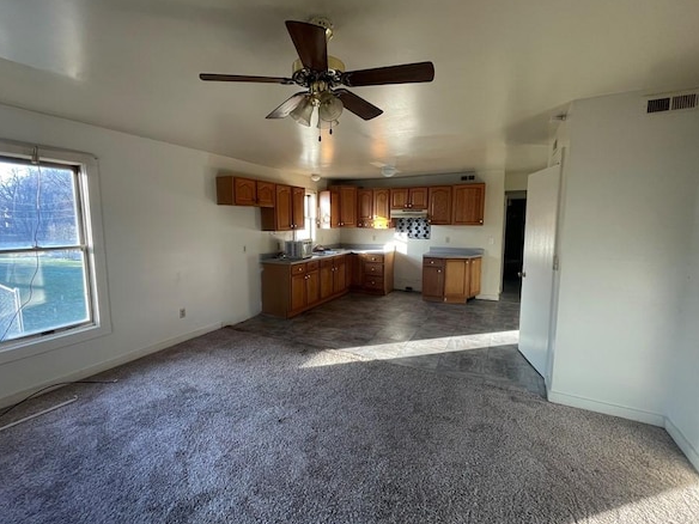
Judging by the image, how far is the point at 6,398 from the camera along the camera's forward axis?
2.50 m

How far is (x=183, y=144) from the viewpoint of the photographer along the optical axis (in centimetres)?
361

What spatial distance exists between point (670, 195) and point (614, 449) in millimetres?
1786

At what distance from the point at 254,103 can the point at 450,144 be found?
8.04ft

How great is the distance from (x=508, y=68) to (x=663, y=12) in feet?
2.21

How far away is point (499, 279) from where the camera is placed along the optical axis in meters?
6.07

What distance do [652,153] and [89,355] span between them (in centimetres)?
507

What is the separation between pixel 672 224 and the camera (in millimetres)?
2246

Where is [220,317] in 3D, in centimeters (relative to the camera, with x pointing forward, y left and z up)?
(443, 186, -79)

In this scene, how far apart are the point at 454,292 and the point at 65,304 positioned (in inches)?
217

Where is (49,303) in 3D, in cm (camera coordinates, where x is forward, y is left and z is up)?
(280, 278, -38)

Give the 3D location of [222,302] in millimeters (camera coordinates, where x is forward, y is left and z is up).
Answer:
(4439, 1849, -567)

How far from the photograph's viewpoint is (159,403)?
2.58 meters

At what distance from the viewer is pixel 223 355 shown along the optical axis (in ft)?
11.5

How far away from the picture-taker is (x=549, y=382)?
2.76 m

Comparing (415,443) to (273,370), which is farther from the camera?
(273,370)

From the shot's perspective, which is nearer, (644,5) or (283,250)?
(644,5)

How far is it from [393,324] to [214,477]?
10.4ft

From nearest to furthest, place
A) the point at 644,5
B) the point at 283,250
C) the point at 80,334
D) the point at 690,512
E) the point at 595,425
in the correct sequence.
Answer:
the point at 644,5 < the point at 690,512 < the point at 595,425 < the point at 80,334 < the point at 283,250

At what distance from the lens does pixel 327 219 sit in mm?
6675

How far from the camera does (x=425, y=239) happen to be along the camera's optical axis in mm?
6557

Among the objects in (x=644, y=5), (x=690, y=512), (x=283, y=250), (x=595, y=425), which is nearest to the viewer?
(x=644, y=5)

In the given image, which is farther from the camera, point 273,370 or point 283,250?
point 283,250
